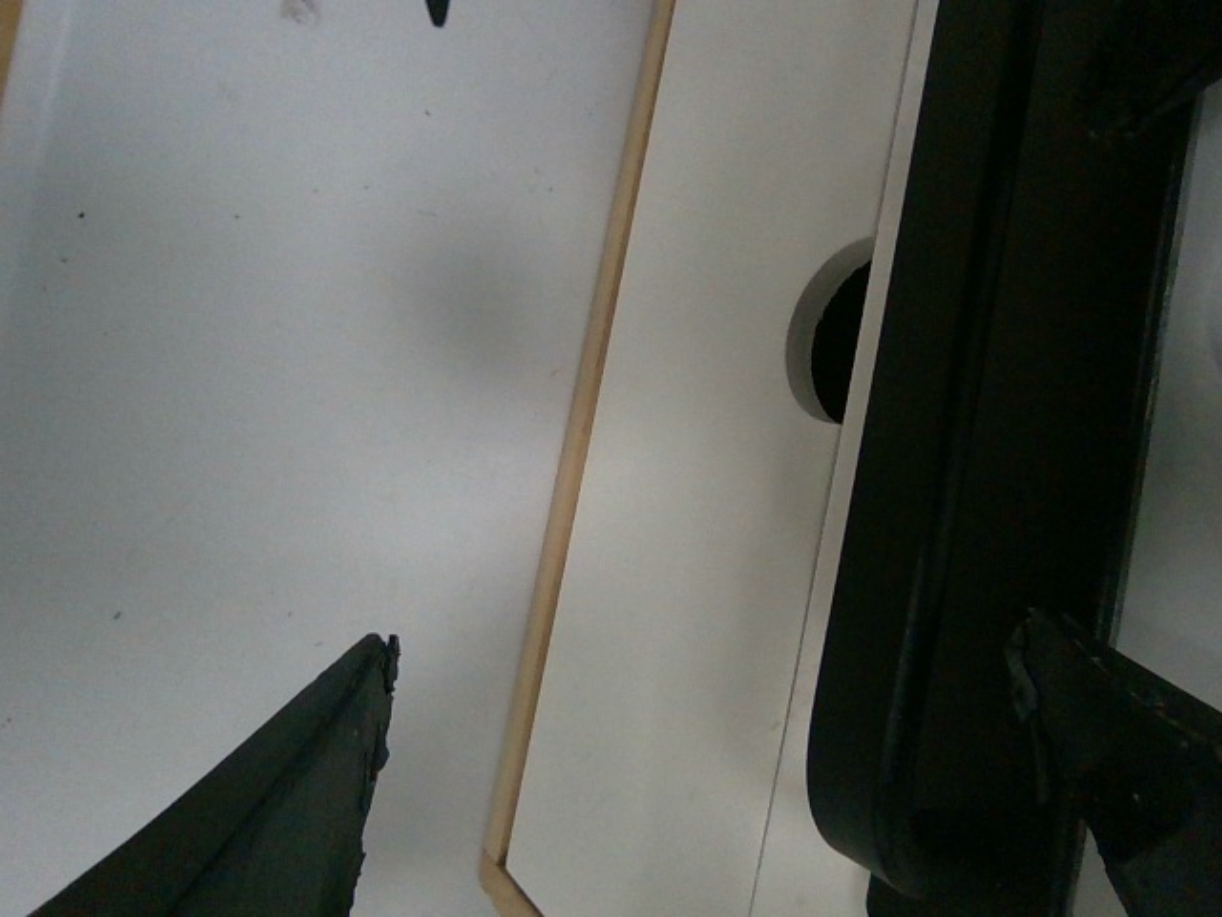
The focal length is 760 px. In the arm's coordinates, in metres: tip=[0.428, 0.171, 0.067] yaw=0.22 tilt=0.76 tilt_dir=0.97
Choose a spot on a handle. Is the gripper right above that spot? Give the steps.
Handle: at (955, 478)
Spot straight below the gripper: (331, 518)
Gap right in the picture ≈ 0.029 m
Gap up in the picture ≈ 0.022 m
Picture right, in the arm's axes = (cos(yaw), sin(yaw)) = (cos(0.22), sin(0.22)) = (0.976, 0.218)
Picture up, in the arm's axes = (-sin(yaw), cos(yaw)) = (-0.218, 0.976)
Move = gap right × picture right + gap up × picture up = 0.029 × (0.976, 0.218) + 0.022 × (-0.218, 0.976) = (0.024, 0.028) m
Goal = tip + move = (0.428, 0.171) + (0.024, 0.028) = (0.452, 0.199) m
Length of the move = √(0.024² + 0.028²) = 0.037 m
Lined up (within 0.02 m)? 0.037 ≥ 0.02, so no
